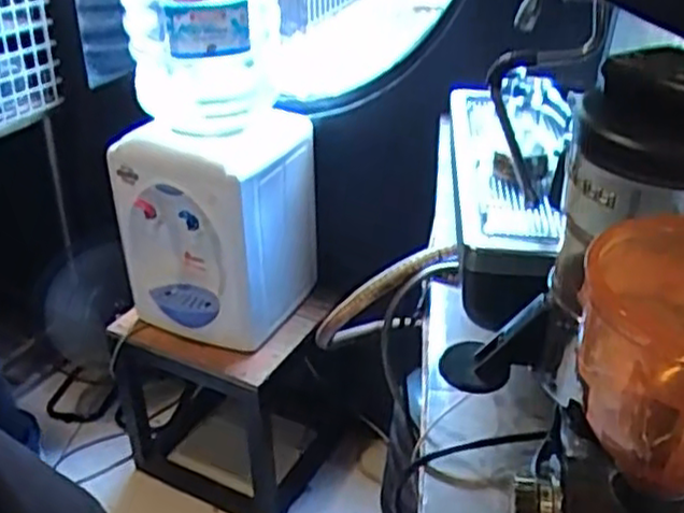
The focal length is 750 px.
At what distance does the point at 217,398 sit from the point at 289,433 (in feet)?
0.718

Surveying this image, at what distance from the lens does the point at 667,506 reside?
1.273 feet

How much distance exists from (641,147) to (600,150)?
0.026 meters

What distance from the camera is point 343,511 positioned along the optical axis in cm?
183.1

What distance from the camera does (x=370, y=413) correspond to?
193.8 cm

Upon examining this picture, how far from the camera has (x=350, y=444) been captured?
2002mm

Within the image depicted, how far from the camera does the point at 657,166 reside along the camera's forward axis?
412 mm

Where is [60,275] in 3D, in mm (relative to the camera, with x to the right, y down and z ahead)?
(-710, 49, 1903)

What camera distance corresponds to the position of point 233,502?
1762mm

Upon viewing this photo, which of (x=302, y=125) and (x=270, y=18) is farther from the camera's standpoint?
(x=302, y=125)

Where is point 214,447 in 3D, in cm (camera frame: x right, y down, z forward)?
(-34.0, 51.1, 201.3)

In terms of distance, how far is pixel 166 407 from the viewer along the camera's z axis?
202.6 centimetres

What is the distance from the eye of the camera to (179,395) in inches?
79.29

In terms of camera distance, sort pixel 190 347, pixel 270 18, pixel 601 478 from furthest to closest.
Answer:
pixel 190 347 → pixel 270 18 → pixel 601 478

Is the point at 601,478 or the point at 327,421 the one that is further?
the point at 327,421

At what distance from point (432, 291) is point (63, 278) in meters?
1.246

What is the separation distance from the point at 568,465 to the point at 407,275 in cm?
55.0

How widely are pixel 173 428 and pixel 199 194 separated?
0.961 metres

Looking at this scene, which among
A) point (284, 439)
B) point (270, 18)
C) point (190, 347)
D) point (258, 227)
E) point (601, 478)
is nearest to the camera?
point (601, 478)

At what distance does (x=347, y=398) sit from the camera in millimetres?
1949

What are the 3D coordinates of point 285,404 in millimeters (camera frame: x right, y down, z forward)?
(-152, 400, 2028)

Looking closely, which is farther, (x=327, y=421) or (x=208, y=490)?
(x=327, y=421)

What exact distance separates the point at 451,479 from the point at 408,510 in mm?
141
